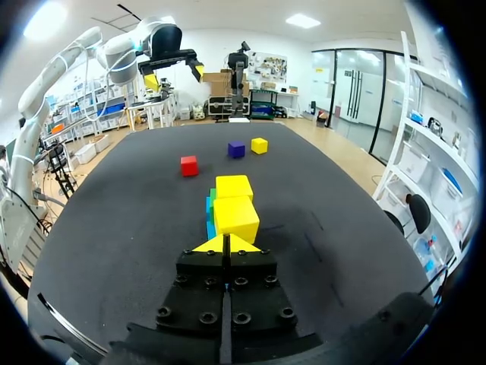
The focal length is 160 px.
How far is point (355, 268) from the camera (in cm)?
13.8
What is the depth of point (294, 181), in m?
0.30
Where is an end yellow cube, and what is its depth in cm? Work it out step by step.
Location: (233, 185)
Edges: (216, 187), (250, 187)
Span in the image = 250 − 216 = 34 px
Actual span ≈ 3.1 cm
Depth = focal length × actual span ÷ span in the image = 160 × 3.1 ÷ 34 = 14.6 cm
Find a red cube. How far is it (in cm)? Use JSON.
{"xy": [190, 161], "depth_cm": 30.3}
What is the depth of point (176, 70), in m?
3.28
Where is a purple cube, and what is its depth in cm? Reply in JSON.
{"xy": [235, 147], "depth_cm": 36.6}
